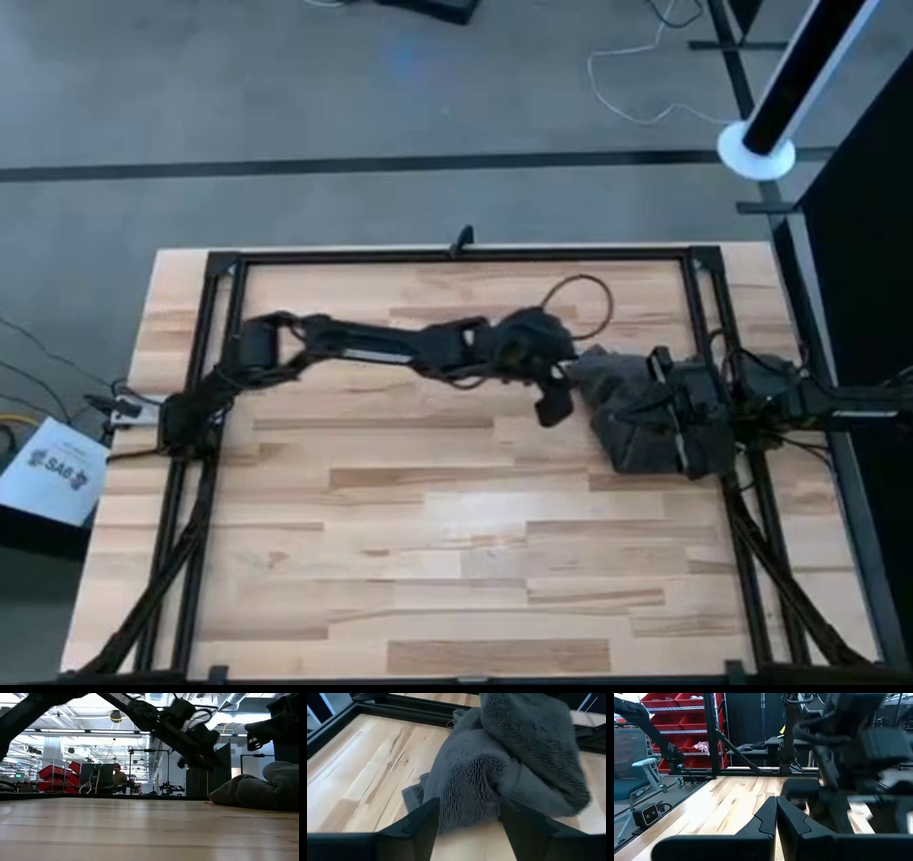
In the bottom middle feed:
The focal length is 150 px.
1. Robot, how far up or down in your own frame do you need to shift to line up with the towel @ (503, 763)? Reply in plain English.
According to the wrist camera, the towel @ (503, 763) sits relative to the claw's center line at 0.016 metres up.
2. From the tips of the fingers, how far forward along the approach axis is the towel @ (503, 763)? Reply in plain English.
The along-axis distance from the fingertips to the towel @ (503, 763) works out to 0.058 metres.
3. can u tell if the towel @ (503, 763) is left or right of gripper
Reply in plain English.
To bring the tool in line with the towel @ (503, 763), nudge it right.
